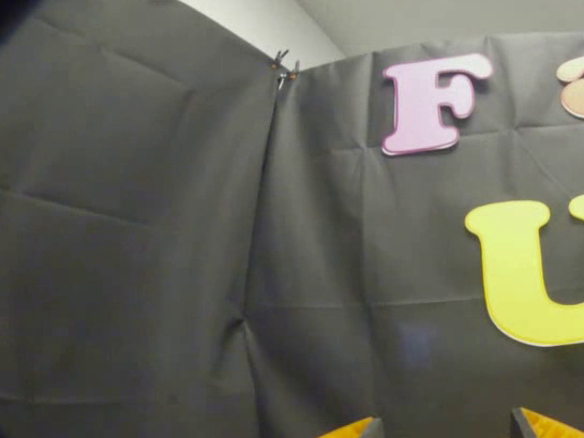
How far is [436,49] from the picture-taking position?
3.059ft

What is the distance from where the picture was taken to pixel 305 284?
782 mm

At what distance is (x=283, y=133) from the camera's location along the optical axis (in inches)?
41.25

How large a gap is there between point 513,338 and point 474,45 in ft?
3.273

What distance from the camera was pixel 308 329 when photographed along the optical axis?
2.418ft

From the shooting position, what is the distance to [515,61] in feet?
2.461

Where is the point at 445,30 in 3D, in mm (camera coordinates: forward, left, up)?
(2345, -1083, 1897)

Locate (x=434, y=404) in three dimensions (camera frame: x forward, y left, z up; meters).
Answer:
(0.531, -0.240, -0.411)

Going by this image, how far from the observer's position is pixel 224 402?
2.252ft

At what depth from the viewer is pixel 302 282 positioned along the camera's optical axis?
0.788 metres

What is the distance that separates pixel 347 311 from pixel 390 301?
0.326ft

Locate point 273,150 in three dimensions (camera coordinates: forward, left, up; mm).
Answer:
(1029, 66, 230)

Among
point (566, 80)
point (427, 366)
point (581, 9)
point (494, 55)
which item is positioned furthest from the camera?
point (581, 9)

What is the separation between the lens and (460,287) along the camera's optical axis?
1.938 feet

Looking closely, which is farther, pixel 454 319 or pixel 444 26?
pixel 444 26

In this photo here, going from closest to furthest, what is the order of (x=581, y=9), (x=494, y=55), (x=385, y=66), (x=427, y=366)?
(x=427, y=366), (x=494, y=55), (x=385, y=66), (x=581, y=9)

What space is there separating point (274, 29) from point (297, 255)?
7.270 feet

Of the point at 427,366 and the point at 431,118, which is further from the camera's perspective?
the point at 431,118

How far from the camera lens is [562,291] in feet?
1.536

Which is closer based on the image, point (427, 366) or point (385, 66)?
point (427, 366)

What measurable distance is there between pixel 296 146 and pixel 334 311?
55.0cm

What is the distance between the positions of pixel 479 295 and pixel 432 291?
9.6cm

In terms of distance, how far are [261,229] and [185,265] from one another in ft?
0.804
